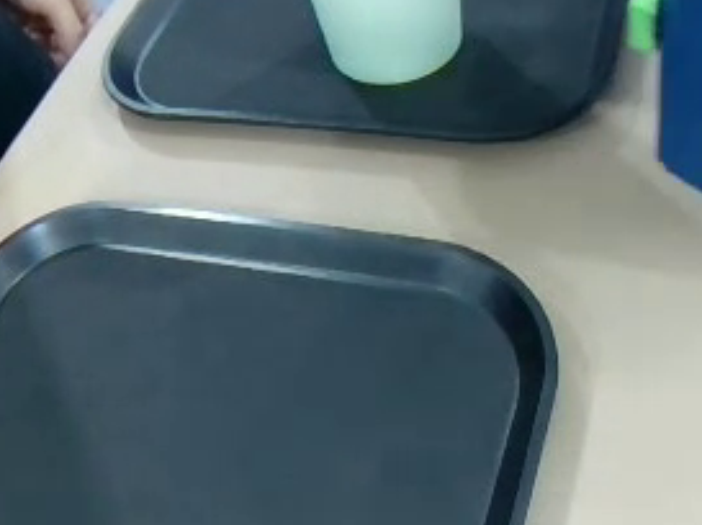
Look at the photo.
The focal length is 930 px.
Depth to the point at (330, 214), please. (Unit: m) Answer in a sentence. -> It's roughly 0.405 m from the lens.
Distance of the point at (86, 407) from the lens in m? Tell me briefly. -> About 0.364 m.
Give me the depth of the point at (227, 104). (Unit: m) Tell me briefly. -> Somewhere near 0.461 m.
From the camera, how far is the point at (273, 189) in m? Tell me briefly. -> About 0.421 m.
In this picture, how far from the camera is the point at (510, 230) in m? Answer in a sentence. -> I'd estimate 0.381 m.
